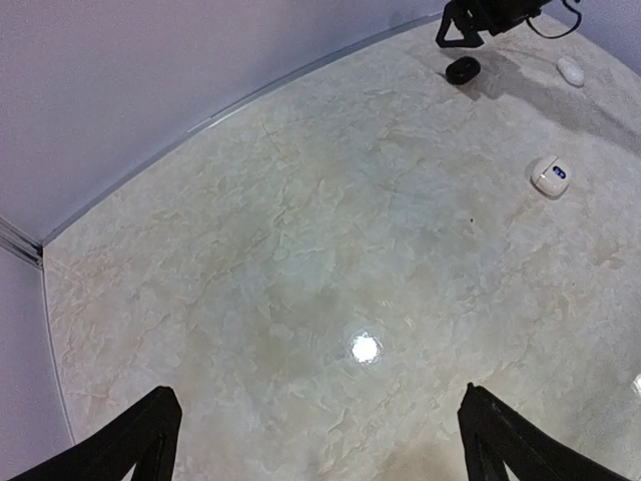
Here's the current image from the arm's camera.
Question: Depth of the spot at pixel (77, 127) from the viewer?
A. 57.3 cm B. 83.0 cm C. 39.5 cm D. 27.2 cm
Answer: C

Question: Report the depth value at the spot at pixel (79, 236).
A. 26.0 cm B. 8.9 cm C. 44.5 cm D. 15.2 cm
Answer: C

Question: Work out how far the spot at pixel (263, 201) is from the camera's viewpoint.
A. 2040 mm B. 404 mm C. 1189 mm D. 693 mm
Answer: B

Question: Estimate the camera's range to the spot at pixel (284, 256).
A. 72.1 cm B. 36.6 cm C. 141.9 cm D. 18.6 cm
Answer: B

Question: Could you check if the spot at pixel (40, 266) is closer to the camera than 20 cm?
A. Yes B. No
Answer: B

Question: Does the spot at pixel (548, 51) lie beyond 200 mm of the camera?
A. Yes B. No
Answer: A

